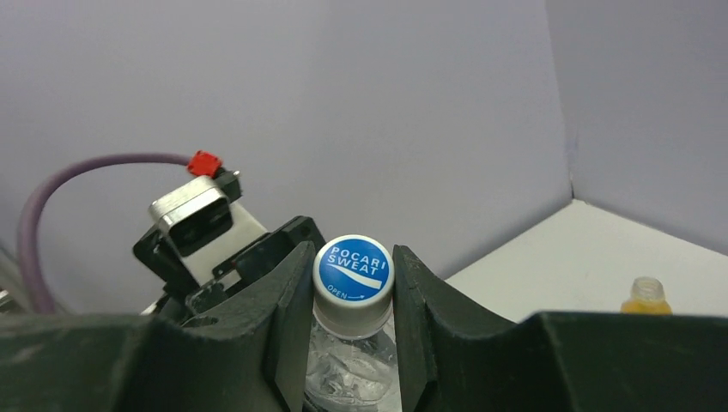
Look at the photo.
The yellow-orange bottle sits 41.6 centimeters from the camera.
The bluish label sits 13.0 centimeters from the camera.
The width of the bluish label is 2.4 centimeters.
